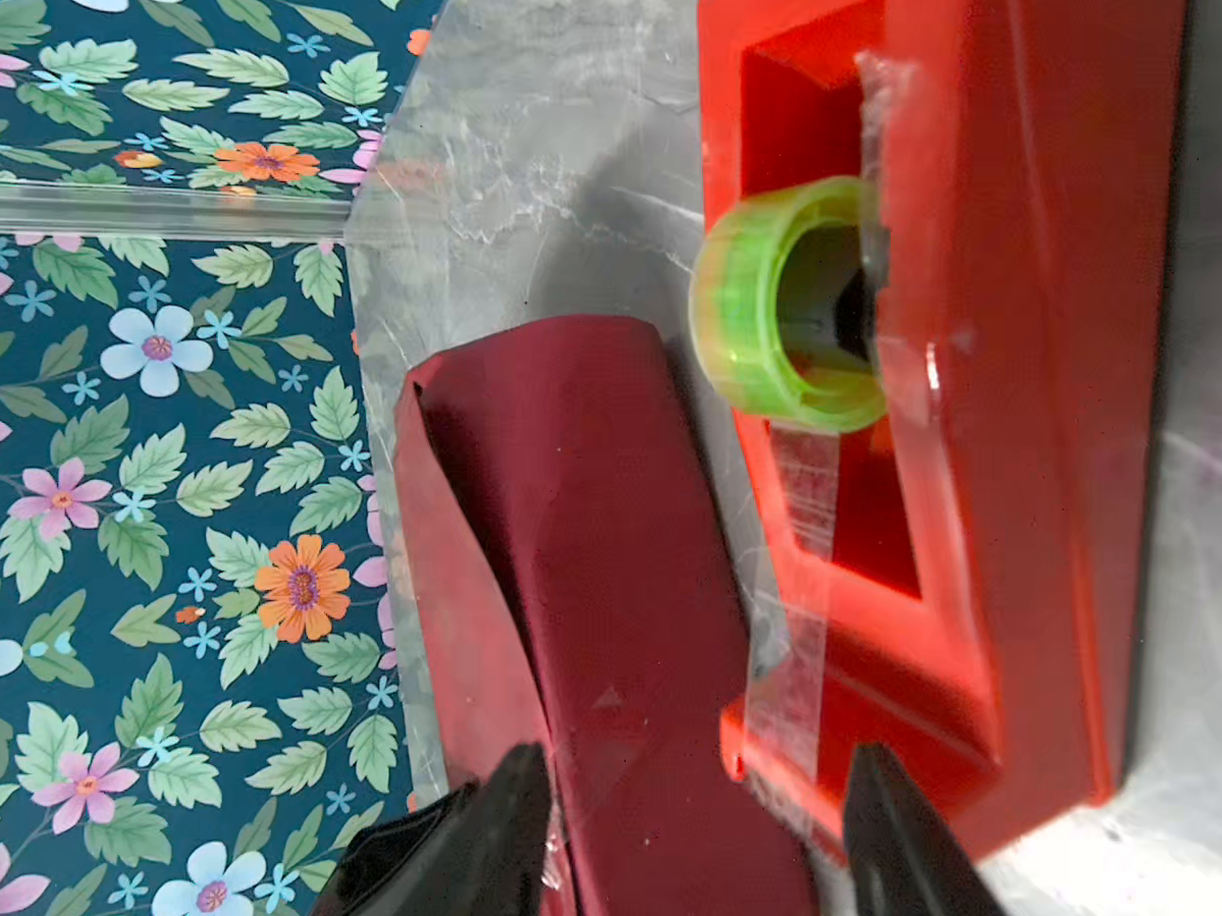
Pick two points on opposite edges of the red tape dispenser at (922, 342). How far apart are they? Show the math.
Physical size ≈ 8.2 cm
Edges: (693, 324), (1156, 361)
Apparent size = √((1156 − 693)² + (361 − 324)²) = 464 px
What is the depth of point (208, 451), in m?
0.709
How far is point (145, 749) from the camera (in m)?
0.649
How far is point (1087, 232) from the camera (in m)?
0.105
